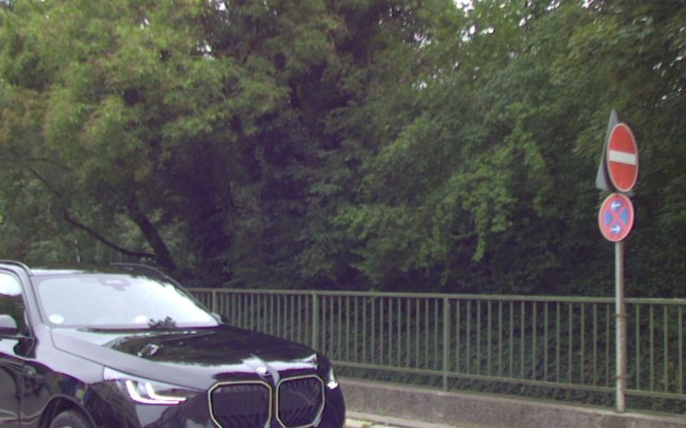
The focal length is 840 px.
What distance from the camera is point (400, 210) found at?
51.2 ft

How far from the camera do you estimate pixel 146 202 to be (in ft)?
82.6

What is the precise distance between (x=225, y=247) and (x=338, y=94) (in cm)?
651

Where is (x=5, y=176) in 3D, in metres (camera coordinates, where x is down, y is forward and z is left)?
(-1.03, 22.31, 9.17)

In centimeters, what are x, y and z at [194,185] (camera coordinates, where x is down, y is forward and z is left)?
(-73, 2208, 393)

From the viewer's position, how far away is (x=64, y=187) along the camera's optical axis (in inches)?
894

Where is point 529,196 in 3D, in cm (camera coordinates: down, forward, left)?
(-28, 1475, -315)

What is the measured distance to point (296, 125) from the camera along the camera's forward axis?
688 inches

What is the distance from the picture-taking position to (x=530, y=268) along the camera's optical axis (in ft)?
49.0

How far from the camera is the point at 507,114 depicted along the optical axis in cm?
1388

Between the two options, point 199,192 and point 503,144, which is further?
point 199,192

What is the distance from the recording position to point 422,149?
53.7 feet

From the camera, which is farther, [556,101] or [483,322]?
[483,322]

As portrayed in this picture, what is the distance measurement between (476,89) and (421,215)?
251 centimetres

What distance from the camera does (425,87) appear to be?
1752 cm

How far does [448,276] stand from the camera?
1560cm

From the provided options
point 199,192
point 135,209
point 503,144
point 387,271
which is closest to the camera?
point 503,144

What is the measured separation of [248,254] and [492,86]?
8670 millimetres

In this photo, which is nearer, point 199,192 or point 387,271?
point 387,271

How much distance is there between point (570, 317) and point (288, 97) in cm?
599

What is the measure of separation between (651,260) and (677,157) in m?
2.53

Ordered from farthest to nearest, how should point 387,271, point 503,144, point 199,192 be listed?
1. point 199,192
2. point 387,271
3. point 503,144

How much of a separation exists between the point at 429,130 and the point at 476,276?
2.76 meters
